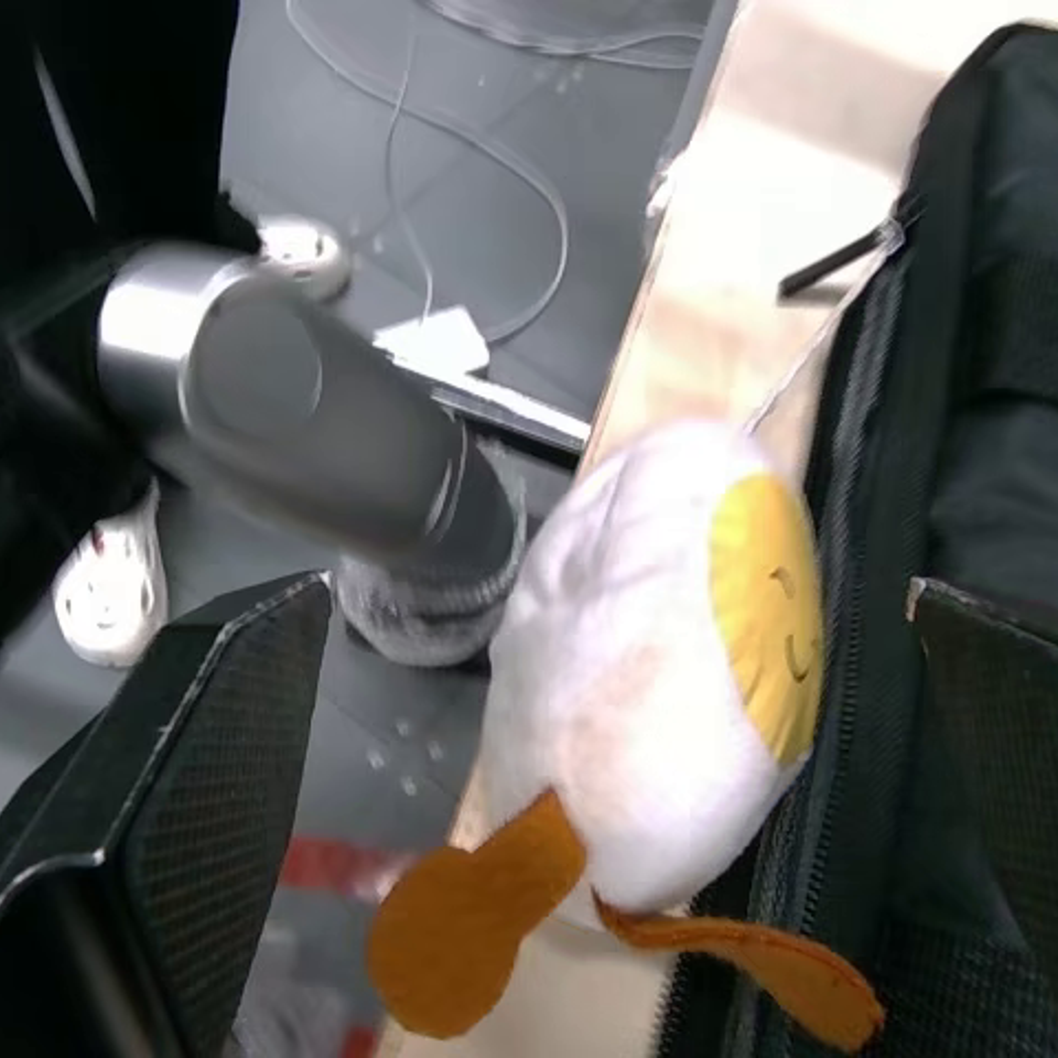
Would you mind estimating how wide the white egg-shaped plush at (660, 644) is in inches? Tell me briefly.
Roughly 2.7 in.
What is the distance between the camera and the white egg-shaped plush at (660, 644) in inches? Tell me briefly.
The camera is 5.9 in from the white egg-shaped plush at (660, 644).
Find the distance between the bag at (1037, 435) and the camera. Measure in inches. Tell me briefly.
The camera is 7.0 in from the bag at (1037, 435).
